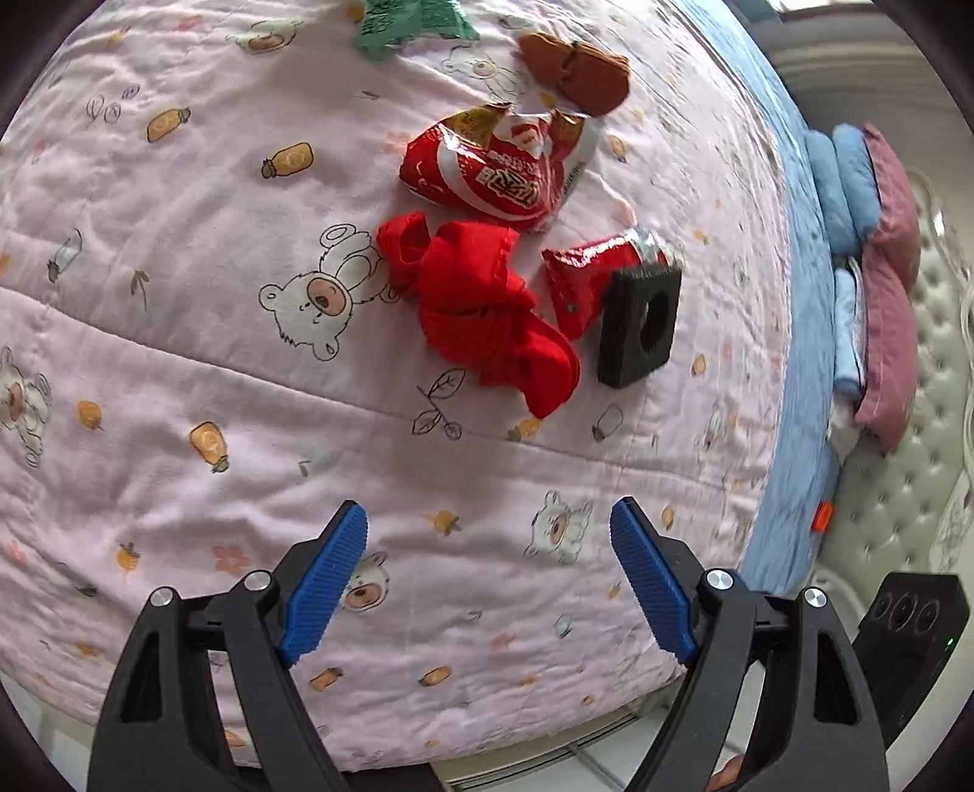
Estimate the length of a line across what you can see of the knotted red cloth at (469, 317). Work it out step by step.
Physical size ≈ 4.5 cm
Endpoints: (425, 339), (528, 289)
Apparent size = √((528 − 425)² + (339 − 289)²) = 114 px
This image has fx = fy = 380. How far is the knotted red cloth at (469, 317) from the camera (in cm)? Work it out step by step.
Depth = focal length × physical size ÷ apparent size = 380 × 4.5 ÷ 114 = 15.0 cm
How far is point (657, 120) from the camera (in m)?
0.241
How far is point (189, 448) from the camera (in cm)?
11.9
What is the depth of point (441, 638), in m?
0.191
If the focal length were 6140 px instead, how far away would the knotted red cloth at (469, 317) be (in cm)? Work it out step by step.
Depth = focal length × physical size ÷ apparent size = 6140 × 4.5 ÷ 114 = 242.4 cm
